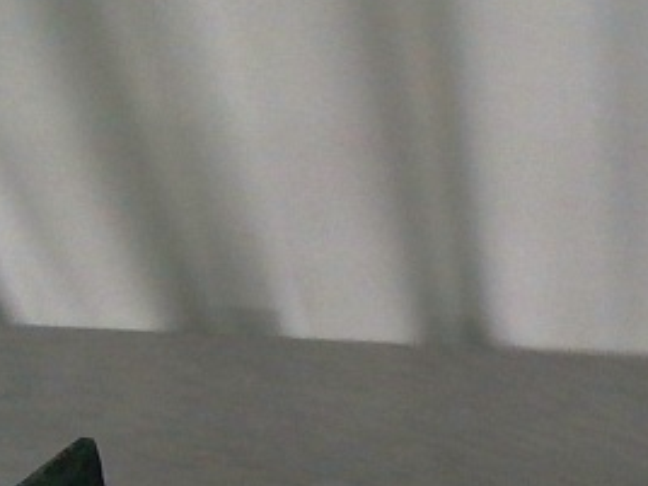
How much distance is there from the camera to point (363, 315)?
587 millimetres

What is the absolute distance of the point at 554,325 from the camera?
555 millimetres

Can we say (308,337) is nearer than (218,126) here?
No

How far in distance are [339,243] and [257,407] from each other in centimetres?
10.7

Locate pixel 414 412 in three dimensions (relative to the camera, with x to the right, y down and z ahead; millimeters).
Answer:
(51, 94, 532)

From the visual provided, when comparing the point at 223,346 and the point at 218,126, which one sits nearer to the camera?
the point at 218,126

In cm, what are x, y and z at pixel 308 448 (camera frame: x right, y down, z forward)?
(-0.8, 11.2, 52.8)

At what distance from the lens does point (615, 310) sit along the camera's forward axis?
538 millimetres

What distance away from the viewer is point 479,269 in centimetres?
54.7

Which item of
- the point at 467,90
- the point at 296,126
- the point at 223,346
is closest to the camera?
the point at 467,90

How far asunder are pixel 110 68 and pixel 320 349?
0.679 feet

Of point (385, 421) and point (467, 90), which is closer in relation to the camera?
point (467, 90)

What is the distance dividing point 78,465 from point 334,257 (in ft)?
1.553

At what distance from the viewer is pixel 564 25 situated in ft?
1.458

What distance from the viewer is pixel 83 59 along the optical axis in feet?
1.695

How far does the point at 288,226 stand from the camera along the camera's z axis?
1.835ft

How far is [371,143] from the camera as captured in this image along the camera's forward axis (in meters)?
0.511

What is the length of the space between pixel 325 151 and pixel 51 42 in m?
0.153

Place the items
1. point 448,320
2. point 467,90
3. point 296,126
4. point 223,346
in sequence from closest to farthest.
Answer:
point 467,90
point 296,126
point 448,320
point 223,346

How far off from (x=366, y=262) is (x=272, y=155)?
8.5cm

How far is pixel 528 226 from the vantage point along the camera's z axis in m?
0.519

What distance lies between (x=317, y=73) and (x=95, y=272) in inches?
8.47

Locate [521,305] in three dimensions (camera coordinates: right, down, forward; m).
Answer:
(0.115, 0.037, 0.555)
